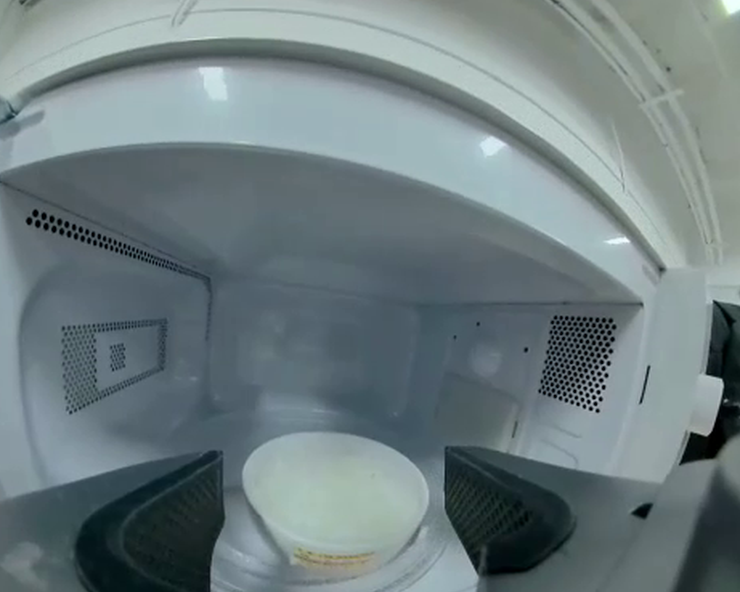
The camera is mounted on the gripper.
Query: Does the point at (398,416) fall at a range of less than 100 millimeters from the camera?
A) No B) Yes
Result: A
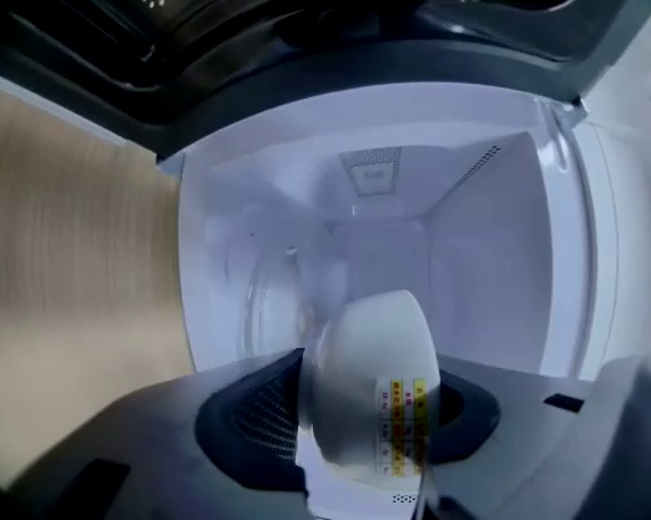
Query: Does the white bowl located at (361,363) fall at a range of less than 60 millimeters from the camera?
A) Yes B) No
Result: B
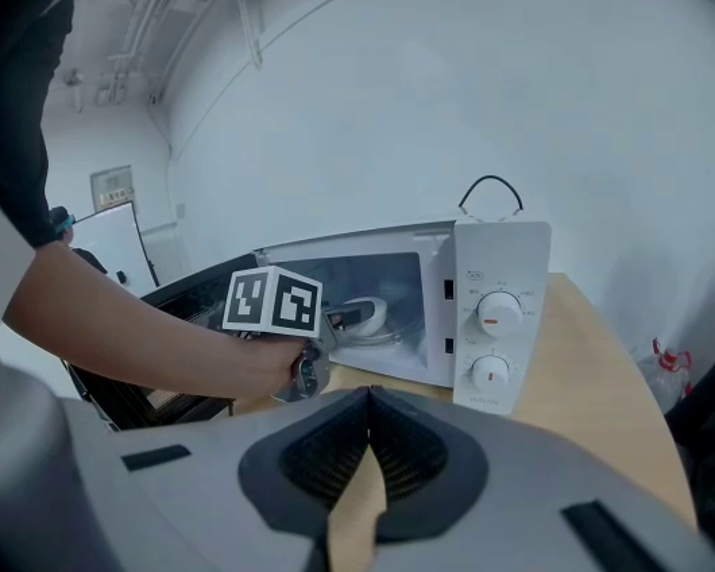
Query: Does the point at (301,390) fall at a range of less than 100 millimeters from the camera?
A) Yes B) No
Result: B
